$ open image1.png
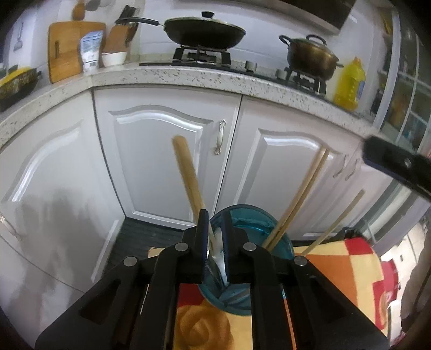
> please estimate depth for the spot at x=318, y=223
Approx. 70.2 cm
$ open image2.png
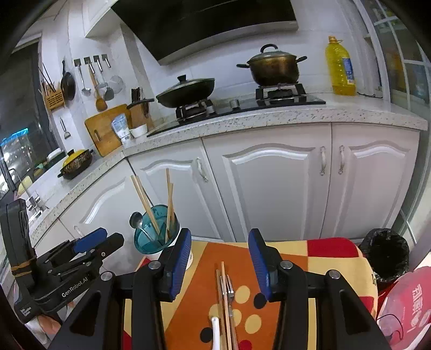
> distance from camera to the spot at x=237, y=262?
Approx. 36.3 cm
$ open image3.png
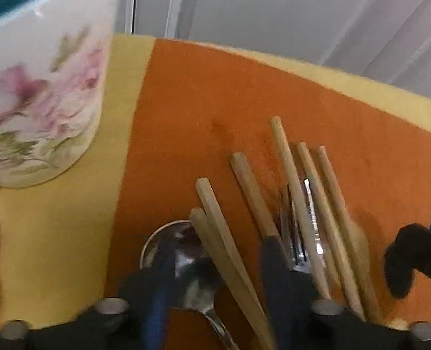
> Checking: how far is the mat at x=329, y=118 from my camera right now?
Approx. 21.1 cm
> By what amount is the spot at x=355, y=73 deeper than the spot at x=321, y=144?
Approx. 39.1 cm
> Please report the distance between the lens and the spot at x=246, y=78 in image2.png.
Approx. 83.8 cm
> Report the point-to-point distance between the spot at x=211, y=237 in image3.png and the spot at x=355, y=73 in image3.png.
Approx. 56.5 cm
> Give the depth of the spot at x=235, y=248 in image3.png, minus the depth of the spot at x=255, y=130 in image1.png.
-27.2 cm
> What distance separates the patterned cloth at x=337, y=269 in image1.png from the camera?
Approx. 25.6 cm
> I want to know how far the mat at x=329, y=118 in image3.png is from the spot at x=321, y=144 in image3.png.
Approx. 2.4 cm
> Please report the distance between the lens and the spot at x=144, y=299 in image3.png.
Approx. 8.3 cm
